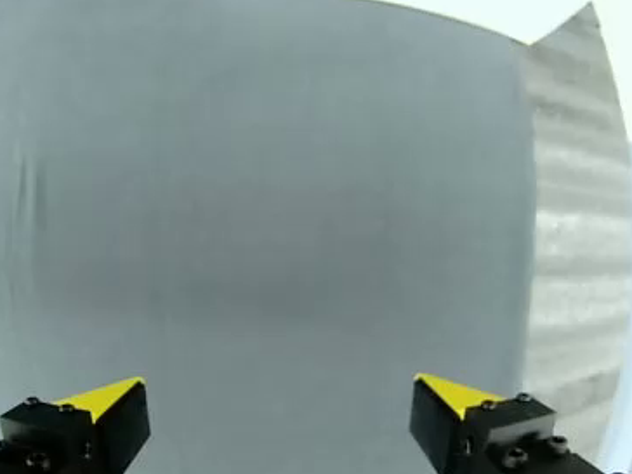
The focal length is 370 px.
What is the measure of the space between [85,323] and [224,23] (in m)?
0.332

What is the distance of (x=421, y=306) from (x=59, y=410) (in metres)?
0.311

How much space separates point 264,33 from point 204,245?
21.7cm

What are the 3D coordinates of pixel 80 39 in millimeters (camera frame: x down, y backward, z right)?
(-225, -304, -253)

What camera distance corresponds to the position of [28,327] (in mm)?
291

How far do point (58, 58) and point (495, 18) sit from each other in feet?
1.637

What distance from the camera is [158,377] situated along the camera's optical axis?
0.306 m

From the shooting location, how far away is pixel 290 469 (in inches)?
12.48

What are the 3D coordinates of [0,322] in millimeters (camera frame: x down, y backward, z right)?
(93, -287, -342)

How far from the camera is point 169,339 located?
30.9cm

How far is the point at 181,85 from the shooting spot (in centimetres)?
31.6

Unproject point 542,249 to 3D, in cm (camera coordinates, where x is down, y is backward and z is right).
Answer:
(1.2, -35.2, 25.1)

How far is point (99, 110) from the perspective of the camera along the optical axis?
0.306 metres

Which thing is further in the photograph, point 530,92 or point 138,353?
point 530,92

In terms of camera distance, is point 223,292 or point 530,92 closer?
point 223,292

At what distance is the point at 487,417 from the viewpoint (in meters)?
0.076

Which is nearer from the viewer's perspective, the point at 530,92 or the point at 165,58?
the point at 165,58

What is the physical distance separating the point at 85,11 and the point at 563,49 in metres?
0.602

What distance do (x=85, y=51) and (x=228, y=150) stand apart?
208 mm

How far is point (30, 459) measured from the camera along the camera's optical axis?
0.169ft

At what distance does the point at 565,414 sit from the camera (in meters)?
0.355
